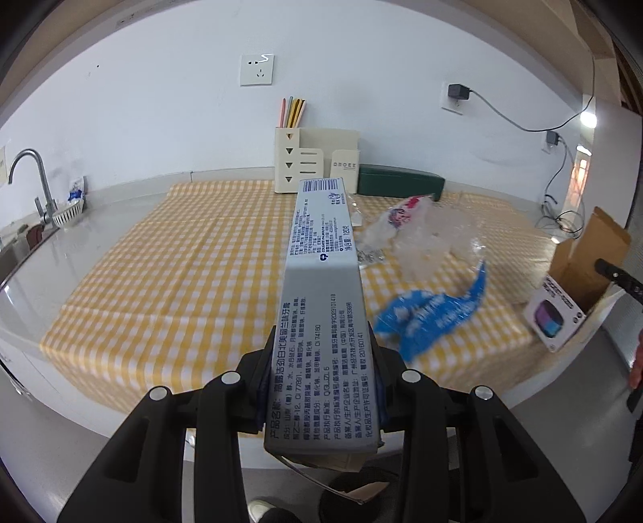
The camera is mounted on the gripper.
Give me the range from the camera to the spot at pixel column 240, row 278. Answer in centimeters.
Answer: 30.9
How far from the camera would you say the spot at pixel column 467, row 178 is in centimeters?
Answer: 72.5
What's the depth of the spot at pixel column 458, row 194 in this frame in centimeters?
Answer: 73.8
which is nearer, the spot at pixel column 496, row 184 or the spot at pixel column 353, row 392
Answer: spot at pixel column 353, row 392
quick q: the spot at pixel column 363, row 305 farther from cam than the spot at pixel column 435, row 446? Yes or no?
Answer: Yes
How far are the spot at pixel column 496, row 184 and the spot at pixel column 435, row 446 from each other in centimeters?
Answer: 102.1
